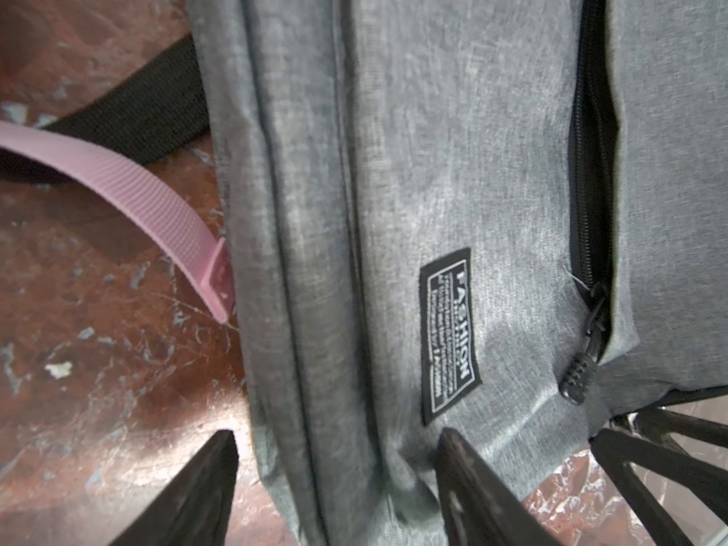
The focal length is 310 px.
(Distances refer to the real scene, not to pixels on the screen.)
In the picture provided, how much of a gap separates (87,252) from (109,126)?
3.8 centimetres

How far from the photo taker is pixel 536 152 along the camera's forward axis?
0.136 m

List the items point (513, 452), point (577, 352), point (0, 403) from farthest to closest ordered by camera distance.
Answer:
point (577, 352) > point (513, 452) > point (0, 403)

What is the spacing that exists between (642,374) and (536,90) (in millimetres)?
158

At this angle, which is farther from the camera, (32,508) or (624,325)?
(624,325)

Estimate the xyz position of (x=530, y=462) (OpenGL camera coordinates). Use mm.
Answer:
(73, -79, -144)

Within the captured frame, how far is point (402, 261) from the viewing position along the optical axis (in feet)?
0.304

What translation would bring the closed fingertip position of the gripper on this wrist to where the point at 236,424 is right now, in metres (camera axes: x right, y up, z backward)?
(-0.042, -0.006, -0.022)

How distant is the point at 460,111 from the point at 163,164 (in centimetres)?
10.0

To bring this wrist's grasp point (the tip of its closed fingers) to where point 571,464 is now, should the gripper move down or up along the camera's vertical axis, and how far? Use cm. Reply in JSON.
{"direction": "down", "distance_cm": 8.1}

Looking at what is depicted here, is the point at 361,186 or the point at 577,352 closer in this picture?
the point at 361,186

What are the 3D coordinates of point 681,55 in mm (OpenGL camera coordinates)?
(140, 91, -150)

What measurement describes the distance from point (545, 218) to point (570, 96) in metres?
0.053

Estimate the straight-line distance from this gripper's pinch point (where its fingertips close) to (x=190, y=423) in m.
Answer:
0.058

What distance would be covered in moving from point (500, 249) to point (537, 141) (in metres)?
0.048

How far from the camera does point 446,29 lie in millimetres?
92

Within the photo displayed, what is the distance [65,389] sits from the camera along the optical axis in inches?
3.51

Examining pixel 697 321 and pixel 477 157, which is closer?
pixel 477 157

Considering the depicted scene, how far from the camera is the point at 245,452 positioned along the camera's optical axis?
119 millimetres

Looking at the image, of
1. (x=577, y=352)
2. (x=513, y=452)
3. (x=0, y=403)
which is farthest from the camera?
(x=577, y=352)

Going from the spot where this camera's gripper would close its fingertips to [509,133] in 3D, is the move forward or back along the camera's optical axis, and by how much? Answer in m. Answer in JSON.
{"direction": "forward", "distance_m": 0.026}

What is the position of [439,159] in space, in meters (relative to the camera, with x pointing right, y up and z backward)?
(0.023, 0.033, -0.097)

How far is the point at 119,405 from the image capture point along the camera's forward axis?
9.7 cm

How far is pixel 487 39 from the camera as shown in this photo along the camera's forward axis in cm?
10.4

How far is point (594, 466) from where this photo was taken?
255mm

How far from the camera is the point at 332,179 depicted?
8.1cm

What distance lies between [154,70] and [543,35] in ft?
0.467
